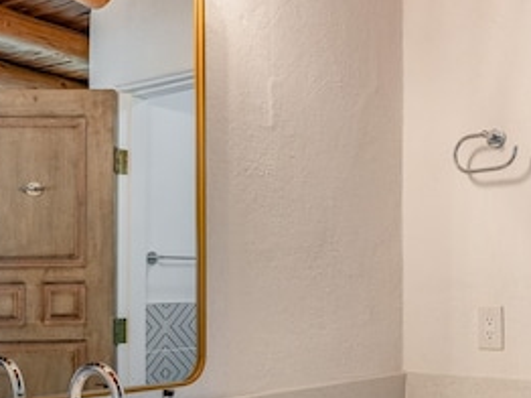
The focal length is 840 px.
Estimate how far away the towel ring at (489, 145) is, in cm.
227.1
